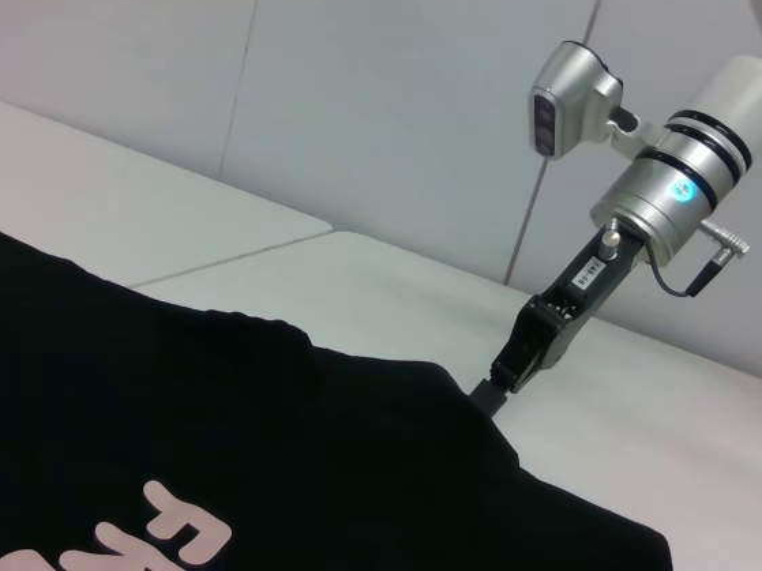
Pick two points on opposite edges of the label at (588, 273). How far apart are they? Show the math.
Physical size ≈ 2.2 cm
Edge pixels: (578, 287), (599, 260)
Size in the image = √((599 - 578)² + (287 - 260)²) = 34 px
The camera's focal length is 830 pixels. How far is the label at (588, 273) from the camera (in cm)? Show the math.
Distance from the camera = focal length × physical size / size in the image = 830 × 2.2 / 34 = 53.7 cm
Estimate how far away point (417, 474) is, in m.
0.445
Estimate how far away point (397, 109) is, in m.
0.910
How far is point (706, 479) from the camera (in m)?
0.547
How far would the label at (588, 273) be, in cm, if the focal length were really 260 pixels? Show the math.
Distance from the camera = focal length × physical size / size in the image = 260 × 2.2 / 34 = 16.8 cm
